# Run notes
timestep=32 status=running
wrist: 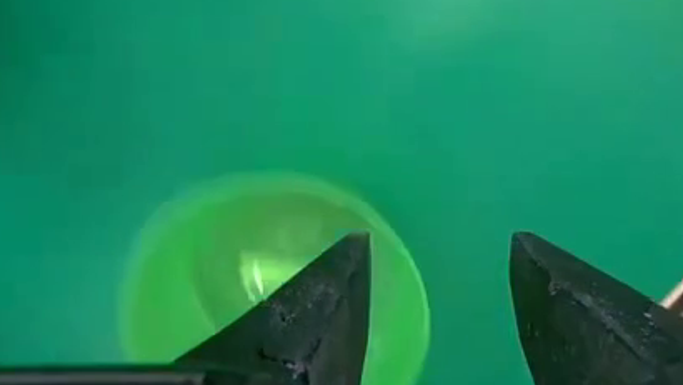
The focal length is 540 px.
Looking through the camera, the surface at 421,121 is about 0.238m away.
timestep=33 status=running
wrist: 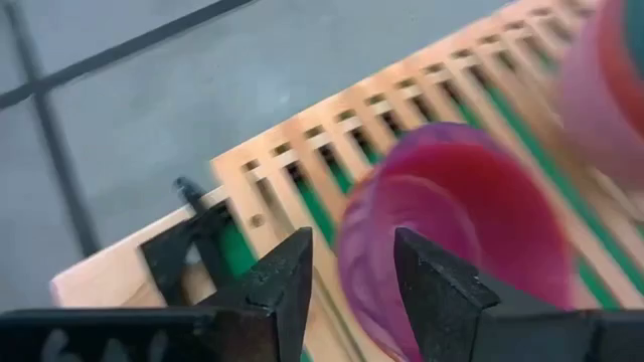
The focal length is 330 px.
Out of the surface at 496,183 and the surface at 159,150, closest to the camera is the surface at 496,183.
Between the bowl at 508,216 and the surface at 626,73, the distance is 0.095m.
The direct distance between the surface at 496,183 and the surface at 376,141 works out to 0.089m.
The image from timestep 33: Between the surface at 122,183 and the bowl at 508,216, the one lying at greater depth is the surface at 122,183.
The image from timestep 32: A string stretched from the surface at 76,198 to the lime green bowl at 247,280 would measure 0.085m.
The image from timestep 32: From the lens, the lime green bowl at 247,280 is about 0.267m away.
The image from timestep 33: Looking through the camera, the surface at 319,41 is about 1.231m away.
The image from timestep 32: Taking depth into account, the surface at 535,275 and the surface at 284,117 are 0.169m apart.
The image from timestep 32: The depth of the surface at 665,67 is 0.226m.
